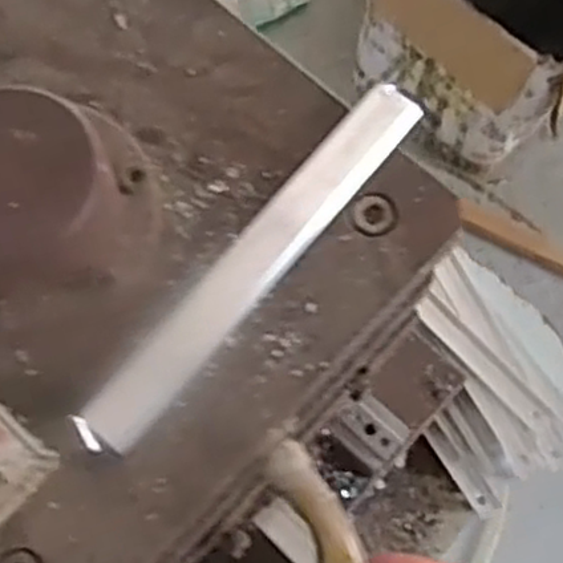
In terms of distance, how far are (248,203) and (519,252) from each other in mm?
1266

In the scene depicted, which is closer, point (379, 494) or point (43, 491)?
point (43, 491)

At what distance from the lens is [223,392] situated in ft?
1.004

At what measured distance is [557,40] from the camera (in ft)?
4.969

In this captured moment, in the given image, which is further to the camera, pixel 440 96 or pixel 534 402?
pixel 440 96

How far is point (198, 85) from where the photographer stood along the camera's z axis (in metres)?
0.344

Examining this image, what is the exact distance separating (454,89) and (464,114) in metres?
0.053

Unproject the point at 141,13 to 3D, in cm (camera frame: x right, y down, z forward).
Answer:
(-5.5, -10.4, 35.3)

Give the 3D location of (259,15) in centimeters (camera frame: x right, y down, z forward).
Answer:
(-4.2, -49.6, 170.2)

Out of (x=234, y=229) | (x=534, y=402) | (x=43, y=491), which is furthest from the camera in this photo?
(x=534, y=402)

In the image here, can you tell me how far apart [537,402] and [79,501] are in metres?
0.347

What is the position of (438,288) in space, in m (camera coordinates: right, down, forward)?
(0.099, 0.005, 0.582)

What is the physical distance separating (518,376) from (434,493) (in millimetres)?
88

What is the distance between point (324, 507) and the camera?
30.2cm

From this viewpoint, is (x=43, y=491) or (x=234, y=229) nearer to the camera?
(x=43, y=491)

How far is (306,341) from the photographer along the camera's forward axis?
1.023 feet

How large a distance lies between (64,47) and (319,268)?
133 mm

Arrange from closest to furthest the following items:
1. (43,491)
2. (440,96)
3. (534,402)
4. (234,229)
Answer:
(43,491) → (234,229) → (534,402) → (440,96)

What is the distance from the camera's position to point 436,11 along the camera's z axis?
1.339 metres

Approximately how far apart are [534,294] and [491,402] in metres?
1.033

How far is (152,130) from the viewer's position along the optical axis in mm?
336

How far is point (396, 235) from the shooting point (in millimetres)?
325

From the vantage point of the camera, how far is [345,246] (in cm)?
32.3
